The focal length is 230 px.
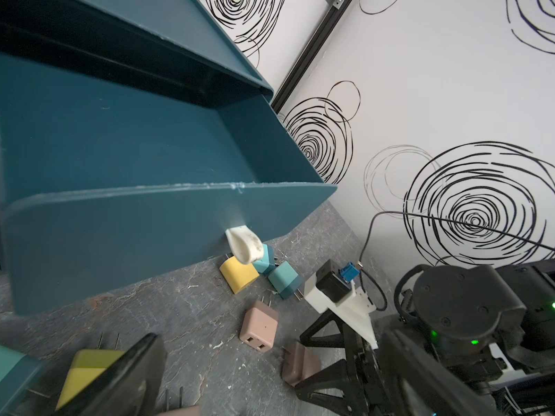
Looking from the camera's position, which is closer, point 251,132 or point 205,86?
point 251,132

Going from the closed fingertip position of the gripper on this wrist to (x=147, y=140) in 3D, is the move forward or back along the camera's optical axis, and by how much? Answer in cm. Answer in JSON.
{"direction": "forward", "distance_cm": 8.5}

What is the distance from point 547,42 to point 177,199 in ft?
2.573

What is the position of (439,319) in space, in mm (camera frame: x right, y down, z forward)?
(131, 85, 191)

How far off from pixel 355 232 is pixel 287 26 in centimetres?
62.5

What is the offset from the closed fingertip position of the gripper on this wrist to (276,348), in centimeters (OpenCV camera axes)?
(0.1, 12.9, 22.2)

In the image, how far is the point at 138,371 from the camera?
7.7 centimetres

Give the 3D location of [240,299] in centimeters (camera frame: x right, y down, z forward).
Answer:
(-5.3, 12.2, 33.0)

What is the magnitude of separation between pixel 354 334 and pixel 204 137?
0.259m

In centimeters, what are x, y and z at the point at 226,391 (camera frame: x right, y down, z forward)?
(-5.5, 18.7, 24.8)

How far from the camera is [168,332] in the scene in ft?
0.819

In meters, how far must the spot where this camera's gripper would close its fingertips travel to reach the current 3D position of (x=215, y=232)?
0.058

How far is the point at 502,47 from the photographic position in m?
0.533

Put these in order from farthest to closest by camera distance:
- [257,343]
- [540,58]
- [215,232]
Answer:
1. [540,58]
2. [257,343]
3. [215,232]

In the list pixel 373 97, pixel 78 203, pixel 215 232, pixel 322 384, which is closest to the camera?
pixel 78 203

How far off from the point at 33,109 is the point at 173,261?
123 millimetres

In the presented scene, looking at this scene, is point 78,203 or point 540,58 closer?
point 78,203

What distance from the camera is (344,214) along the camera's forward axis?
30.83 inches

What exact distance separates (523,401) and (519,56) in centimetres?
73.2

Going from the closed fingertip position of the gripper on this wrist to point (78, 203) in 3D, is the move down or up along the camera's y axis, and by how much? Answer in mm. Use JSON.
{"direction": "up", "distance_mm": 53}

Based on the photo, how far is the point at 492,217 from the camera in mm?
571

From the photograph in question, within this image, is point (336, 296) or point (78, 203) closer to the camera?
point (78, 203)

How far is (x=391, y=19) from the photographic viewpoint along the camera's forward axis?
25.66 inches

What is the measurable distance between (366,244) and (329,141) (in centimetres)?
34.0

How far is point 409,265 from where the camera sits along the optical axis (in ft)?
2.241

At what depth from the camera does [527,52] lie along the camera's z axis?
512mm

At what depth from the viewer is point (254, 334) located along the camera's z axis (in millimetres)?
282
